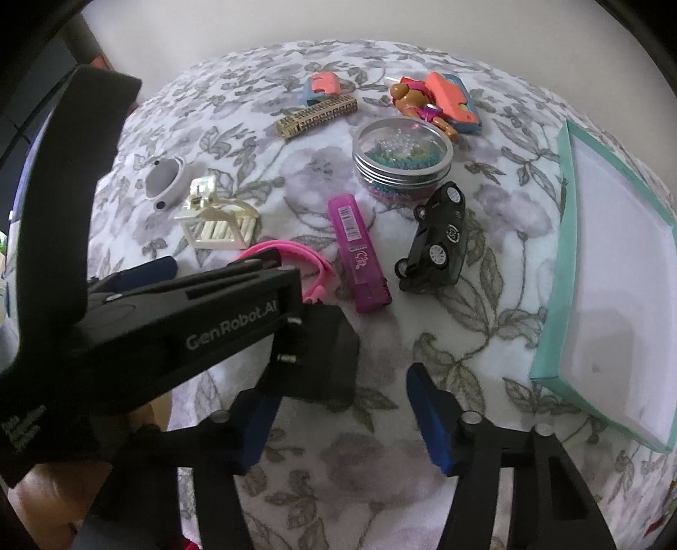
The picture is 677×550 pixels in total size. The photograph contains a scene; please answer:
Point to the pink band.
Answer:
(306, 255)

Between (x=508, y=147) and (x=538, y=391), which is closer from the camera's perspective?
(x=538, y=391)

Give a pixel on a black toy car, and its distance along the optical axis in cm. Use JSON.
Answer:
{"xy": [440, 236], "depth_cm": 12.5}

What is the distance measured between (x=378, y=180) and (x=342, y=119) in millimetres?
118

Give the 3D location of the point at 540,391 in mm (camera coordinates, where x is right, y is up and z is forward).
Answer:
(120, -57, 118)

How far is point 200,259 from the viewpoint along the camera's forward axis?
6.86 inches

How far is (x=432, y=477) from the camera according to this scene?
0.367 feet

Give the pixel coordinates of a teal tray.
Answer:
(565, 254)

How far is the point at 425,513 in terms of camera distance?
0.10 metres

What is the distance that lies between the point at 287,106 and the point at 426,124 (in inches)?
6.85

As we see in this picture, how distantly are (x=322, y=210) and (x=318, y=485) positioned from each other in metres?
0.17

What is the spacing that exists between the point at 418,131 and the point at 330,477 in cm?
23.1

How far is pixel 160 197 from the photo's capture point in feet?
0.61

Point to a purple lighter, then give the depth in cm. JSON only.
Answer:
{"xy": [360, 254], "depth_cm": 14.8}

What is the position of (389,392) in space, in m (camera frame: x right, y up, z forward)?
(0.025, -0.051, 0.132)

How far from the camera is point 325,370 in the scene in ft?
0.30

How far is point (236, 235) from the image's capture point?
16.1cm

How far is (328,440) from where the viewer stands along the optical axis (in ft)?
0.41

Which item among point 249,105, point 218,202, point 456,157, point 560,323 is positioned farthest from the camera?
point 249,105

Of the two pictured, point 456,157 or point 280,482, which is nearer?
point 280,482

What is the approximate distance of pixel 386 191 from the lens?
0.520ft
